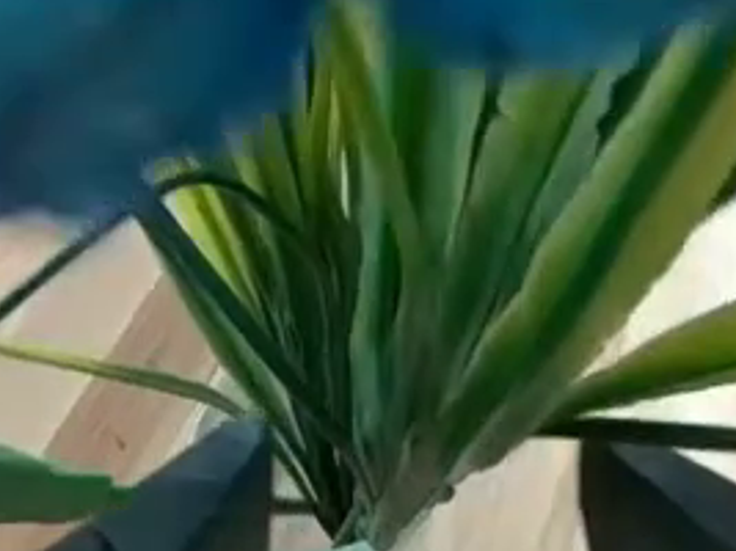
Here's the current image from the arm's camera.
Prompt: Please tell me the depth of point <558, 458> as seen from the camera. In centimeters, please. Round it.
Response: approximately 30 cm

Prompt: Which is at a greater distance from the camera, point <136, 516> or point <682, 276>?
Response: point <682, 276>

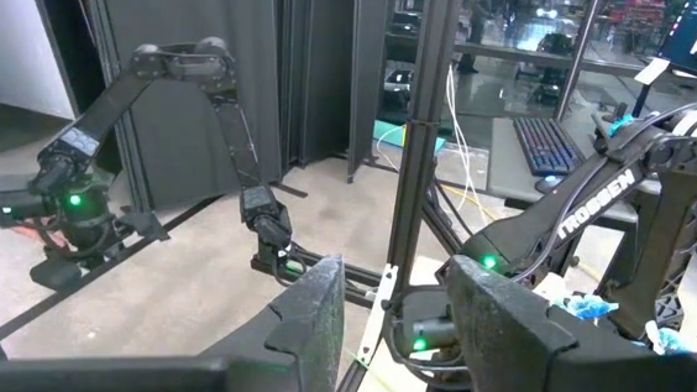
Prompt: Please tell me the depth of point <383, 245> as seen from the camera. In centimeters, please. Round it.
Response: approximately 222 cm

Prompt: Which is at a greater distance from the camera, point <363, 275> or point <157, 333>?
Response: point <157, 333>

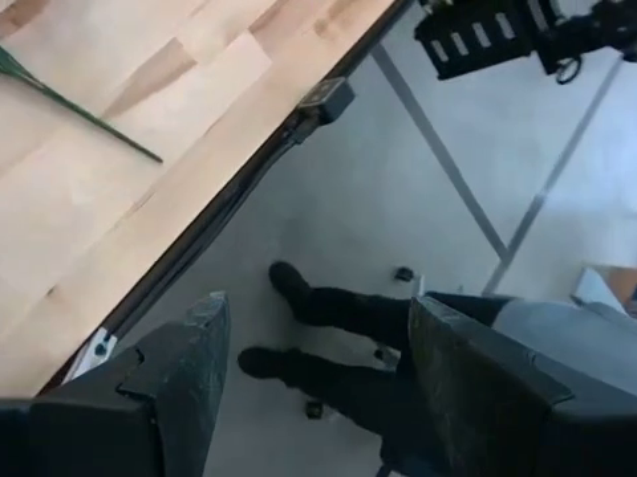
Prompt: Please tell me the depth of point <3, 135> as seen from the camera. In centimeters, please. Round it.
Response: approximately 32 cm

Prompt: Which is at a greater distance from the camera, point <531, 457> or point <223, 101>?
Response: point <223, 101>

